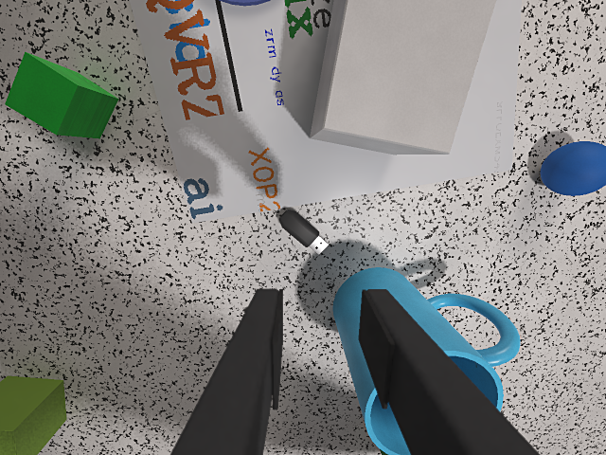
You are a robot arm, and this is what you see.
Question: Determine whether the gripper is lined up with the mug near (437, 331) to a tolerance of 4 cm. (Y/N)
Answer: N.

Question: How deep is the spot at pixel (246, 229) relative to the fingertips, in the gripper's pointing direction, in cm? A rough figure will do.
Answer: 12 cm.

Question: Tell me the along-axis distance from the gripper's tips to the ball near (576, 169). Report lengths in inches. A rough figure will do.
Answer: 4 in.

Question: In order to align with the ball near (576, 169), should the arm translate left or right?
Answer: Right.

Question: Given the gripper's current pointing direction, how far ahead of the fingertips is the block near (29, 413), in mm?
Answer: 85 mm.

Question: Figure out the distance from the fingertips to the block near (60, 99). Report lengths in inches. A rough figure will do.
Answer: 7 in.

